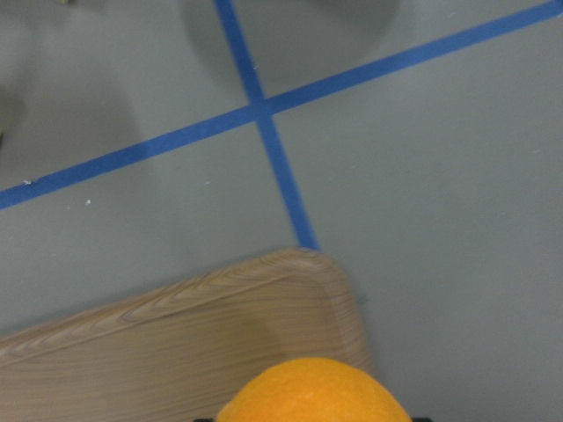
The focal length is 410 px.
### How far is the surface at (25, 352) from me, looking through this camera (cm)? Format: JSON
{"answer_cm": 20.6}

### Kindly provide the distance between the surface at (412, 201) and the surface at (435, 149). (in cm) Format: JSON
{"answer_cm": 3.4}

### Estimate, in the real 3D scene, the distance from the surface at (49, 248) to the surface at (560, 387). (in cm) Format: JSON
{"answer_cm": 29.6}

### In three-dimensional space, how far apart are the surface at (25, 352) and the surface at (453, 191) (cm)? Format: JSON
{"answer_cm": 24.5}

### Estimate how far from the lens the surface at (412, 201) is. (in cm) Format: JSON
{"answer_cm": 23.4}

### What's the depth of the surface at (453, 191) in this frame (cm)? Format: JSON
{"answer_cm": 23.6}

